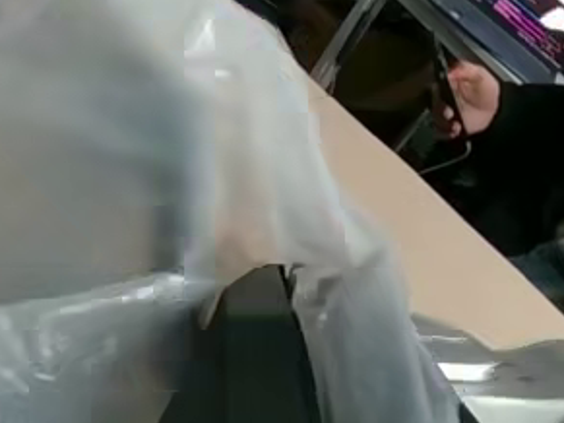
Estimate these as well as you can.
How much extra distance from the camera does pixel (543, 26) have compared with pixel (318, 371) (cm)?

156.5 centimetres.

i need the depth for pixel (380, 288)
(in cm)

7.9 centimetres.

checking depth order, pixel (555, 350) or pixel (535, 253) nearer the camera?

Pixel (555, 350).

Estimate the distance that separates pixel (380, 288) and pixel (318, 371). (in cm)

1.2 centimetres.

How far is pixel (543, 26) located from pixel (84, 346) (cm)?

169.8 centimetres.

